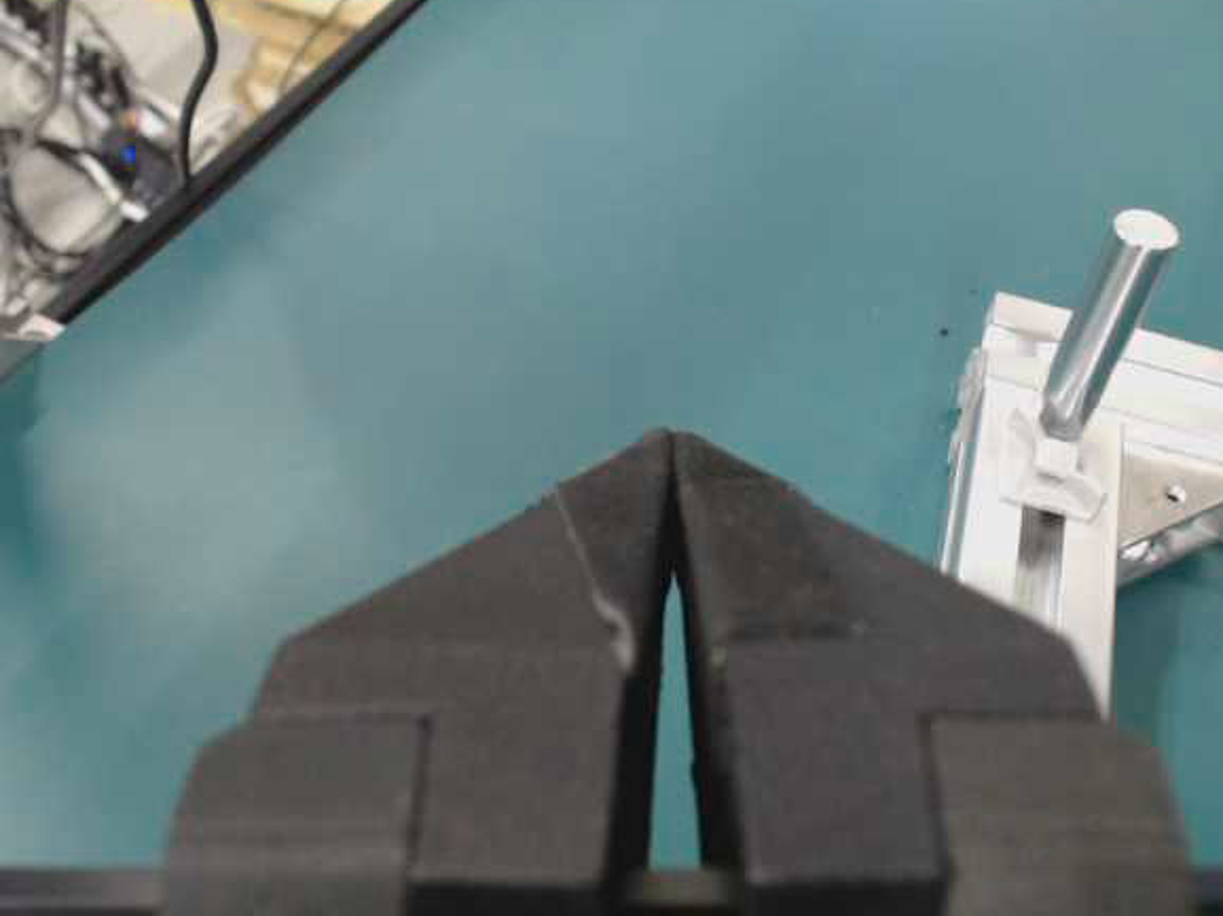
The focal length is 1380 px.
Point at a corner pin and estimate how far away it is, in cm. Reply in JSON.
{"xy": [1111, 314], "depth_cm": 24.0}
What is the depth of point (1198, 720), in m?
0.274
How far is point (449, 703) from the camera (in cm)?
7.7
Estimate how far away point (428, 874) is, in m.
0.067
